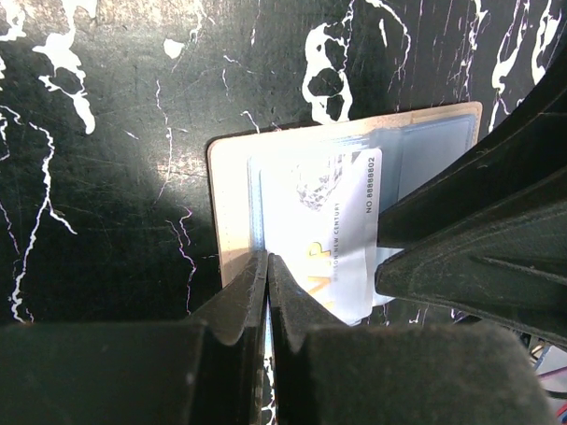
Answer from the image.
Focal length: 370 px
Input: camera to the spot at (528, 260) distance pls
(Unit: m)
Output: 0.126
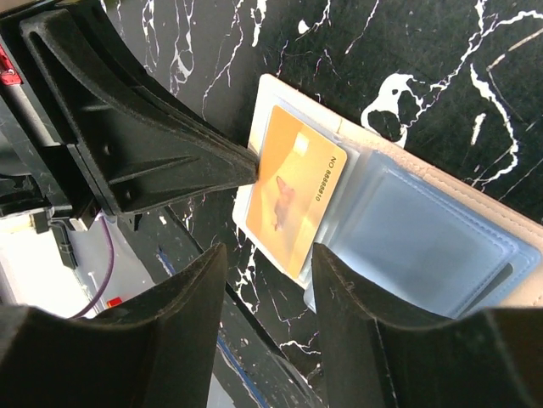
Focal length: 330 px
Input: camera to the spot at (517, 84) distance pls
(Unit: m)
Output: 0.106
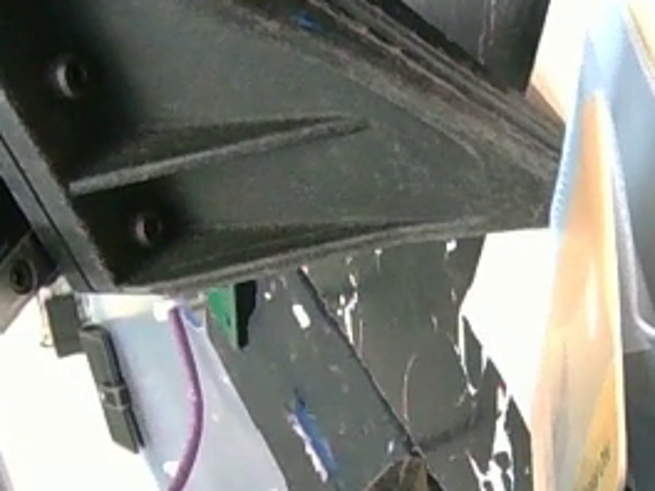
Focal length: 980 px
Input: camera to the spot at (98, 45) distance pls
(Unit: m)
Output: 0.163
